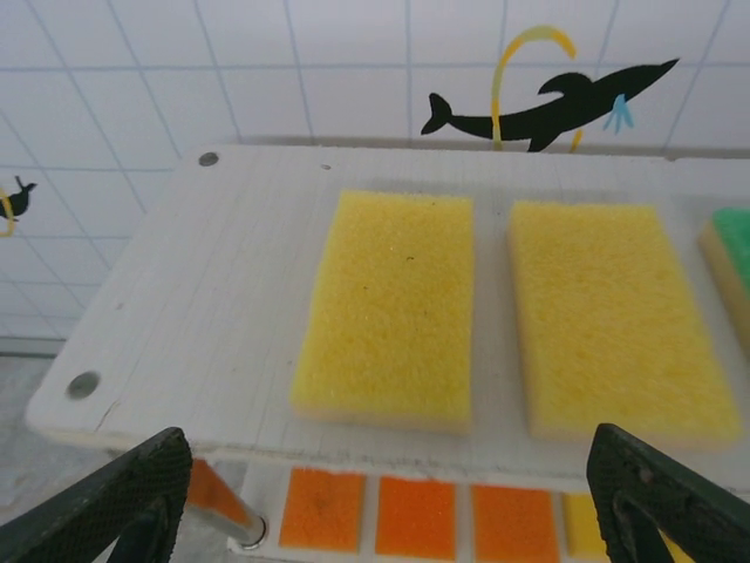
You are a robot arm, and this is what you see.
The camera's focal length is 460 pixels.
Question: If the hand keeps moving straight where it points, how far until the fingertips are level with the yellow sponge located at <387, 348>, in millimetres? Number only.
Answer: 76

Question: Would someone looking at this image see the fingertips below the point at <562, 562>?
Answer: no

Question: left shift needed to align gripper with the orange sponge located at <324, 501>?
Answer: yes

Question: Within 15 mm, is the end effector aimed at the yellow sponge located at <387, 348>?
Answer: no

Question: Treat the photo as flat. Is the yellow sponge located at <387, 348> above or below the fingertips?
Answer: above

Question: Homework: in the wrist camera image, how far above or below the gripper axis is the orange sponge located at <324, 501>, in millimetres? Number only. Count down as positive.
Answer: +283

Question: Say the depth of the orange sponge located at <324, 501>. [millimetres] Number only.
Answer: 409

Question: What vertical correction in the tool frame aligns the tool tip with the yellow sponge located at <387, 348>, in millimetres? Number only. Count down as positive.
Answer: +26

